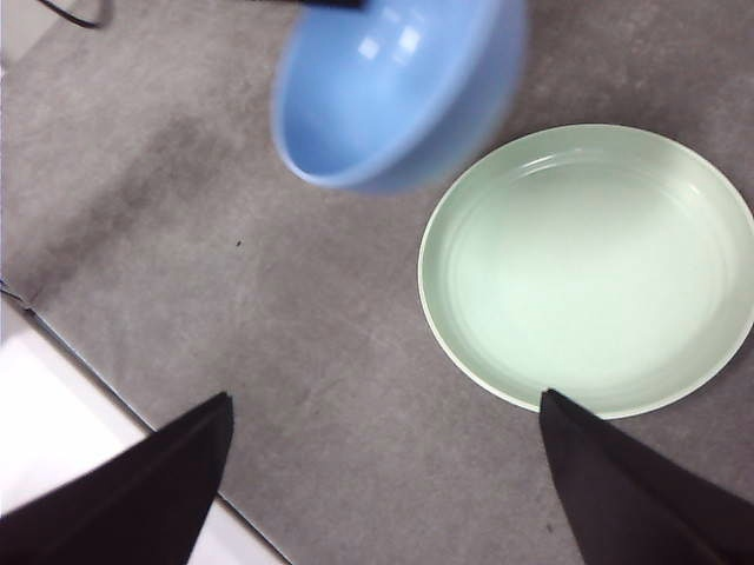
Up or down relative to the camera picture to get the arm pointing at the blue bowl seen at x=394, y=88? up
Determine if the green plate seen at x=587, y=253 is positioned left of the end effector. no
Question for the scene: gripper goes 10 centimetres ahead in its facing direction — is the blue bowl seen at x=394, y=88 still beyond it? yes
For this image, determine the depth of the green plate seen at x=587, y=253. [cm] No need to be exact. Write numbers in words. thirty-five centimetres
